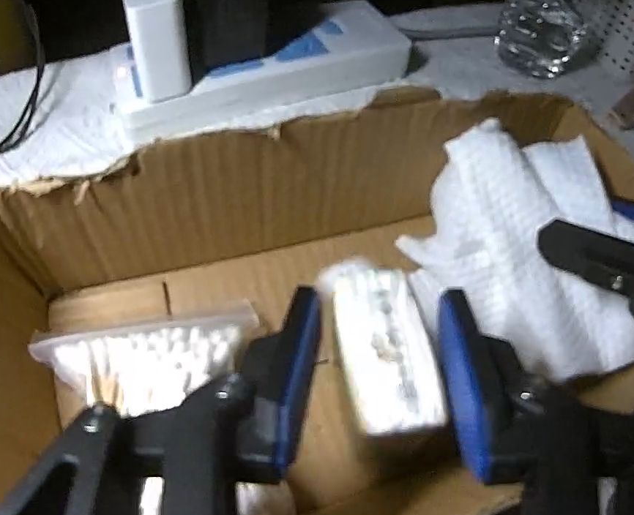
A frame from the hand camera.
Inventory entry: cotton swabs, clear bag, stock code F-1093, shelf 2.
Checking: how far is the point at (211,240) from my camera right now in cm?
Around 18cm.
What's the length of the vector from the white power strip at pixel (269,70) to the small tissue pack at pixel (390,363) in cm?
Around 19cm.
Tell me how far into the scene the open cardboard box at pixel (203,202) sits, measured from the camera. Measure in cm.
Around 16cm.
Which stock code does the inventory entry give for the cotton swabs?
The stock code for the cotton swabs is F-1093.
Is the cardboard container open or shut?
Open at the top
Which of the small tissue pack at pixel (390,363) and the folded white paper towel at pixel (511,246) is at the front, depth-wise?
The small tissue pack.
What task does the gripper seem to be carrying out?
It seems to be picking up or putting down a small wrapped packet in a box.
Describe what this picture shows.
A black gripper with blue pads reaches into a cardboard box holding a pale wrapped packet, a plastic bag of cotton swabs and a crumpled white cloth or paper towel, with a white power strip behind the box.
